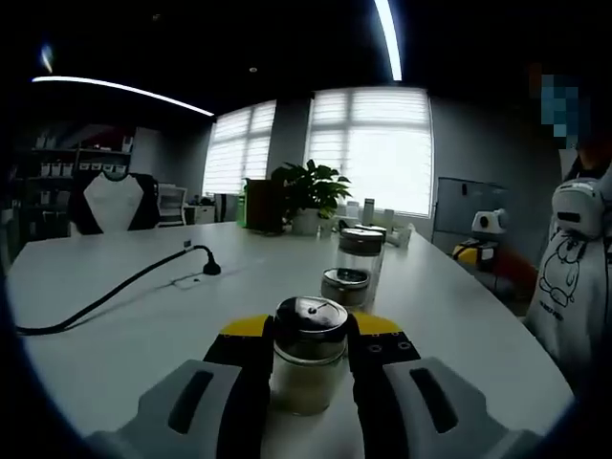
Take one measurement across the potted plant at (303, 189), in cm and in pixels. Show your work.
Real span ≈ 35.3 cm
Edges: (278, 167), (332, 215)
Apparent span = sqrt((332 - 278)^2 + (215 - 167)^2) = 72 px
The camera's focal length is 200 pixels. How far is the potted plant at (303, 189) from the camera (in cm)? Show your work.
Depth = focal length * real span / apparent span = 200 * 35.3 / 72 = 98.1 cm
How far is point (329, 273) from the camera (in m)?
0.18
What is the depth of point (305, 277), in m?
0.41
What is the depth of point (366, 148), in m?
2.44
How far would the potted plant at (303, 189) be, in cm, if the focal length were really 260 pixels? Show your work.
Depth = focal length * real span / apparent span = 260 * 35.3 / 72 = 127.5 cm
